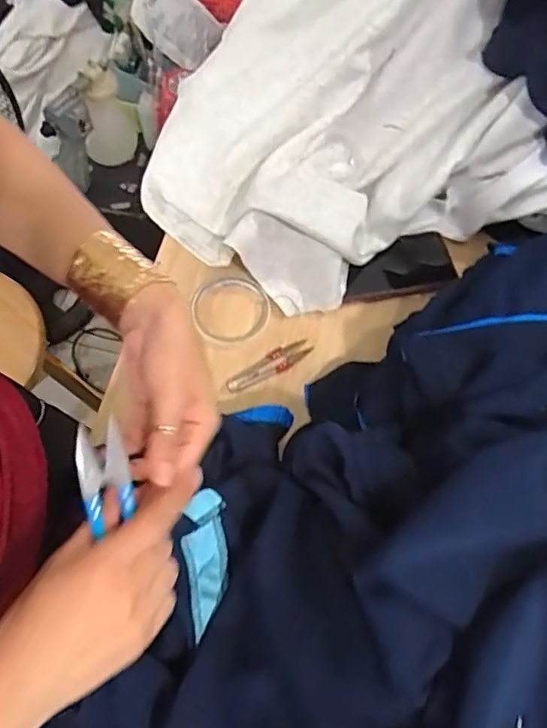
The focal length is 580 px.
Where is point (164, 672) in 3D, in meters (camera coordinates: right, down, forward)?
(-0.080, 0.227, 0.424)

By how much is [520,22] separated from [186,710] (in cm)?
64.9

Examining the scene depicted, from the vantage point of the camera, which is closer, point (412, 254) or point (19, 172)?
point (19, 172)

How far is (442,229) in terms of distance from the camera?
0.68 metres

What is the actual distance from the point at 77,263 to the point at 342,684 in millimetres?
328

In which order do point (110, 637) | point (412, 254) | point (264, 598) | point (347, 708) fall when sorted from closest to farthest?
1. point (110, 637)
2. point (347, 708)
3. point (264, 598)
4. point (412, 254)

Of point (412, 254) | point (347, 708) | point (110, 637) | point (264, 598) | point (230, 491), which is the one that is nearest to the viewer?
point (110, 637)

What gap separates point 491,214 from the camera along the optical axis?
2.201 ft

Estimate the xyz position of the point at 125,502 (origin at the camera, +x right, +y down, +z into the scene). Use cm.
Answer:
(-8.9, 8.3, 34.6)

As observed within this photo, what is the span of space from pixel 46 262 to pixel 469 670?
374 mm

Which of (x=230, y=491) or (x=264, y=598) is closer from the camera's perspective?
(x=264, y=598)

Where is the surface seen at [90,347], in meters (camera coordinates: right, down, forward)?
(-0.475, -0.044, 1.495)

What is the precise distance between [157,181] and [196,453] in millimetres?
445

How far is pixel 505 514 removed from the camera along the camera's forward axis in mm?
340

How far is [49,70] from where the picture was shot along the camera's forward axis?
1.41 meters

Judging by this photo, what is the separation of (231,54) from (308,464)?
0.54 m

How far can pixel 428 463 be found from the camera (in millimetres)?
396

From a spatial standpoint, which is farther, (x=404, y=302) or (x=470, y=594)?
(x=404, y=302)

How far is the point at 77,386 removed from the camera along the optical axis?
0.91m

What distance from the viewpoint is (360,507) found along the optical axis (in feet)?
1.28

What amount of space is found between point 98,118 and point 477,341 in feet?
3.28

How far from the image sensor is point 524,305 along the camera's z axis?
46.1 cm

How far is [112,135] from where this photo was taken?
1.18 meters
